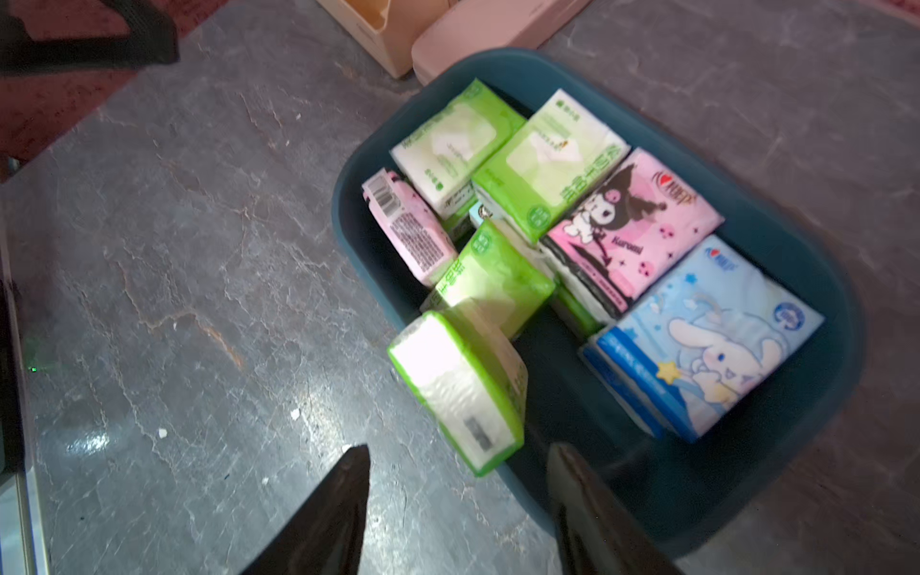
Comparing how far the barcoded pink packet seen at (407, 220) and the dark teal storage box are from the camera, the nearer is the dark teal storage box.
The segment joining the dark teal storage box seen at (682, 486) and the barcoded pink packet seen at (407, 220) has a length of 17.9 centimetres.
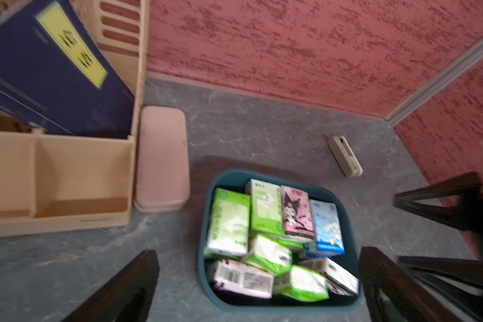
Comparing how far the dark teal storage box and the green packet seen at (302, 285) are from the camera, the nearer is the green packet.
The segment joining the green packet seen at (302, 285) and the dark teal storage box seen at (233, 180) has a length of 15.6 centimetres.
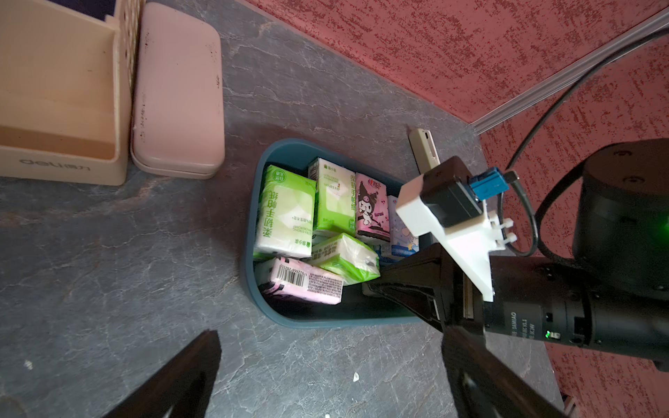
The segment joining the pink case seen at (177, 147) and the green packet seen at (342, 256) has a length of 17.0 centimetres.
